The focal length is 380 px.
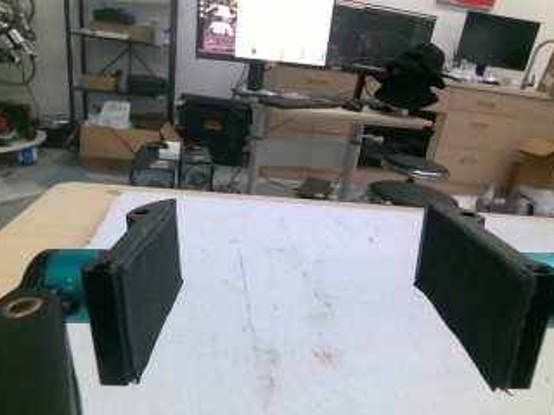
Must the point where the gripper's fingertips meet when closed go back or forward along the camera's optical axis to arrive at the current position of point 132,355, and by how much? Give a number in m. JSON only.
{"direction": "back", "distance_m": 0.044}

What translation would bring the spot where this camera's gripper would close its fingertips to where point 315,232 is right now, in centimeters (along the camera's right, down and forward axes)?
(3.6, 2.0, 29.3)

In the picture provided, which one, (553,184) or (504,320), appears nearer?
(504,320)

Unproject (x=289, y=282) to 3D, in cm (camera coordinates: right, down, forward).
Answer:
(1.0, 6.1, 30.8)

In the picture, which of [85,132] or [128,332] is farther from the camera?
[85,132]

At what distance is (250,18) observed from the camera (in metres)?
1.66

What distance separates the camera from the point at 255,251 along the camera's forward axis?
0.35 metres

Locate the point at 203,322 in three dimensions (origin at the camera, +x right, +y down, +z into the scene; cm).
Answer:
(-4.9, 7.6, 24.8)

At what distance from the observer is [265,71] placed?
1.84 m

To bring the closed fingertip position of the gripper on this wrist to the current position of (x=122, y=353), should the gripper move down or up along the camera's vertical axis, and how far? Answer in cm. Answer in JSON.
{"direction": "down", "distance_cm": 2.0}

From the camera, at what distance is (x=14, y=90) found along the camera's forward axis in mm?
2738

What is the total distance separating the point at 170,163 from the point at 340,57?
102.8 cm

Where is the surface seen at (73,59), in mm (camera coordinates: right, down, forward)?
(-1550, -1126, 2785)

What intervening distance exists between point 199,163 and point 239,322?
1532 millimetres

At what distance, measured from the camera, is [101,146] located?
7.862 feet

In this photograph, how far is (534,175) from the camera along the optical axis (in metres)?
2.93

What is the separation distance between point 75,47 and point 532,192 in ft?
11.18

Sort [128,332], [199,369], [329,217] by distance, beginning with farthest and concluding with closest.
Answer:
[329,217]
[199,369]
[128,332]

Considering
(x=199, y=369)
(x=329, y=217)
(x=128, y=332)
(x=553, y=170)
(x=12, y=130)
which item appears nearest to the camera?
(x=128, y=332)

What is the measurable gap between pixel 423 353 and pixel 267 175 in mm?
2545

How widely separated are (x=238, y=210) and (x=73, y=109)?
2882 mm

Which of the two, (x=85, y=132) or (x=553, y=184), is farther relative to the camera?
(x=553, y=184)

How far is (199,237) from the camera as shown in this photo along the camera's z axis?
1.176 feet

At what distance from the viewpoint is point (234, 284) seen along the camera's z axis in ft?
0.97

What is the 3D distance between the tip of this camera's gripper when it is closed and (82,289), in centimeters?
6.2

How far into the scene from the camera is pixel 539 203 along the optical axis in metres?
2.30

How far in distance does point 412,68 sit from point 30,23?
2623 millimetres
